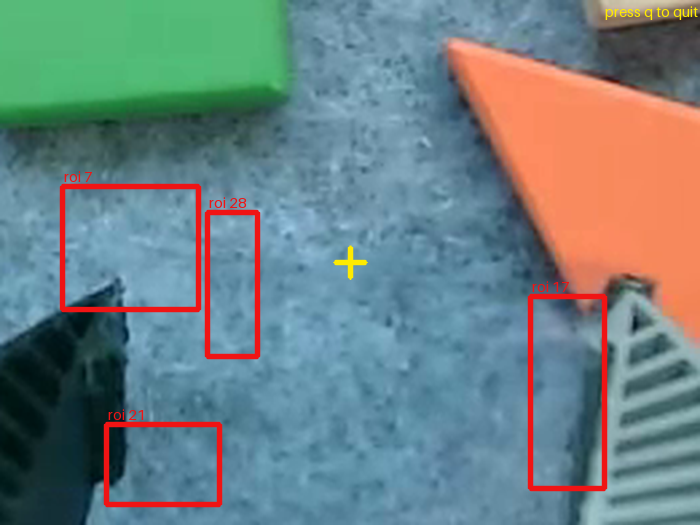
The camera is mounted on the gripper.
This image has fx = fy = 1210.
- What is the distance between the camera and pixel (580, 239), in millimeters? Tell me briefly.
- Pixel (580, 239) sits about 125 mm away.
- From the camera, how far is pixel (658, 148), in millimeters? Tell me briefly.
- It's 125 mm away.
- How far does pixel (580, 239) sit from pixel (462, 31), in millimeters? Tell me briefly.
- approx 27 mm
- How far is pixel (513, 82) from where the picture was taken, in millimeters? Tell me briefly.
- I'd estimate 125 mm.
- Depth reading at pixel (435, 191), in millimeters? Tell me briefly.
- It's about 134 mm away.
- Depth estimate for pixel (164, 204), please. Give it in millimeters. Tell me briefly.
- About 134 mm from the camera.
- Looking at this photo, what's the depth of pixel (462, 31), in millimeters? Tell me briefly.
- Roughly 134 mm.
